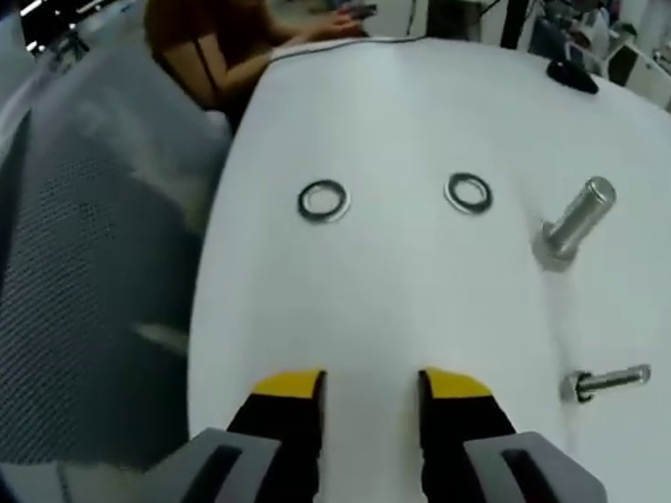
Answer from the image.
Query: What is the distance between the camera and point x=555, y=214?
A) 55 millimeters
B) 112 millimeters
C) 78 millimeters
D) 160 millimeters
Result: D)
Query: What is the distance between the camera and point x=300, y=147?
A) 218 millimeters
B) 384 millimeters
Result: A)
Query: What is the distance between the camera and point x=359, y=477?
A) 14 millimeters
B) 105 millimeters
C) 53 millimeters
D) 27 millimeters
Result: B)
